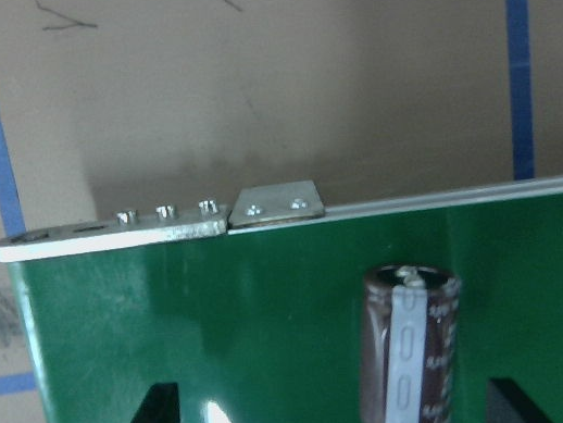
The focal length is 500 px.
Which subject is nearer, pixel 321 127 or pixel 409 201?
pixel 409 201

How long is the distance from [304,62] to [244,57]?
0.03 m

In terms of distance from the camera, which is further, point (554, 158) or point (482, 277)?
point (554, 158)

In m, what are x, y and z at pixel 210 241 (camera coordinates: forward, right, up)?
(0.172, -0.024, -0.010)

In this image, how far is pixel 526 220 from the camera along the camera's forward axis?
0.17 meters

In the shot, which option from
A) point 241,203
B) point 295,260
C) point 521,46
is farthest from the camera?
point 521,46

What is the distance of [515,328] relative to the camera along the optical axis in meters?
0.18

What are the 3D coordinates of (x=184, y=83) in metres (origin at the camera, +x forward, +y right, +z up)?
(0.230, -0.044, 0.058)

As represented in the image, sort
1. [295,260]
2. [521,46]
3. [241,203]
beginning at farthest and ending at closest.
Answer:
[521,46], [241,203], [295,260]

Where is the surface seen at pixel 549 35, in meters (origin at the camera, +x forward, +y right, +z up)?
(0.225, 0.122, 0.080)

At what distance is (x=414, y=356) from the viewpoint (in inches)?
6.34

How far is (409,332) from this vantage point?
0.16 metres

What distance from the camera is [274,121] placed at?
0.764 ft

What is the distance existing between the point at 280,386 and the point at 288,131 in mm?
113

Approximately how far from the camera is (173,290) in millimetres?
176

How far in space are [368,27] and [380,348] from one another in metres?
0.14

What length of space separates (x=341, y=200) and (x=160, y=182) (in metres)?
0.09

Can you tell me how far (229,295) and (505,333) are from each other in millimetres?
100

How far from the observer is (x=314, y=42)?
22.6cm

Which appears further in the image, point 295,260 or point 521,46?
point 521,46

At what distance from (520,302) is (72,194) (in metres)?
0.20

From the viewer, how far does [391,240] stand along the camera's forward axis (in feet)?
0.57

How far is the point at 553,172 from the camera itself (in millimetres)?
236
